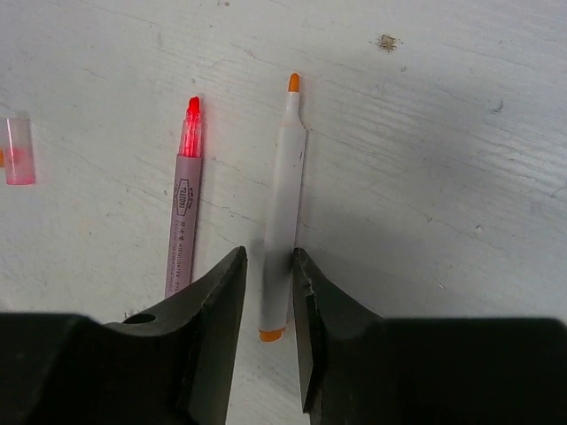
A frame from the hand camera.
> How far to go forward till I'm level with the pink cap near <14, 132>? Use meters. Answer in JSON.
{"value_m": 0.085}
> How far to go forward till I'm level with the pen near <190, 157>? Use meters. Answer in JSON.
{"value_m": 0.036}
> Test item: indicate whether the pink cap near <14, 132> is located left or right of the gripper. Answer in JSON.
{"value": "left"}
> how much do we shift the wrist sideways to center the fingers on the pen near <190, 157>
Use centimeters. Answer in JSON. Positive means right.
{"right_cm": -3.5}
